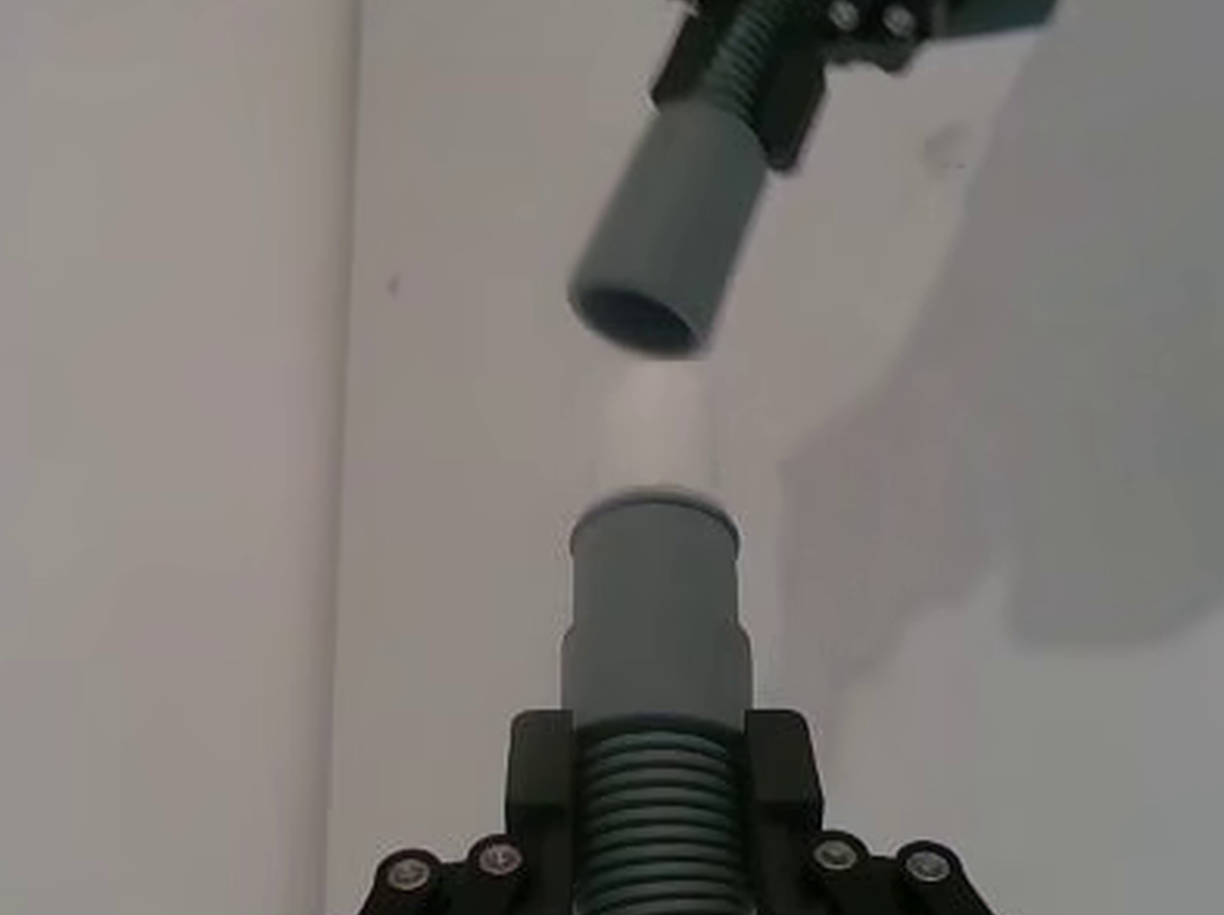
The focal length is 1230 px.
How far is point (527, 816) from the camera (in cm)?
15.2
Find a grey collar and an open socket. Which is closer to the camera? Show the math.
Grey collar: at (655, 611), depth ≈ 16.9 cm
Open socket: at (661, 234), depth ≈ 20.1 cm
Comparison: 16.9 < 20.1
Closer: grey collar
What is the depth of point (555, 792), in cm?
15.3
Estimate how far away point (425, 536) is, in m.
0.45
